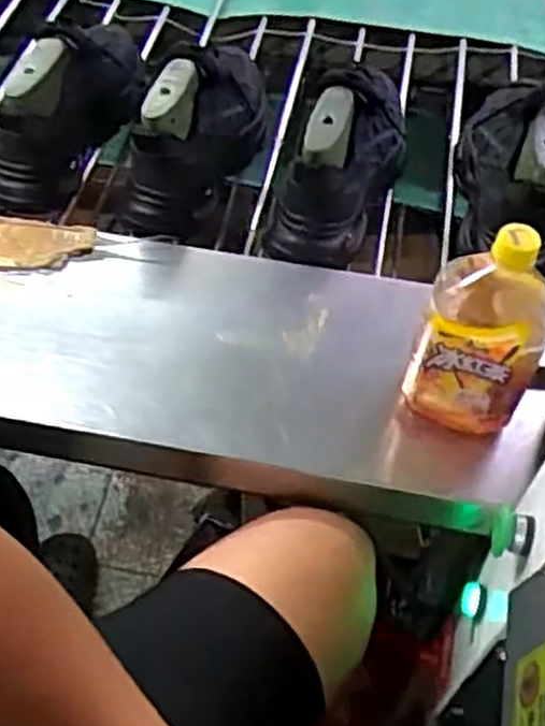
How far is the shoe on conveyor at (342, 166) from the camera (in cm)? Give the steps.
Endpoints: (380, 70), (299, 264)
Real span ≈ 22.3 cm
Span in pixels = √((380 - 299)² + (264 - 70)²) = 210 px
Focal length ≈ 850 px
Distance = focal length · real span / span in pixels = 850 · 22.3 / 210 = 90.3 cm
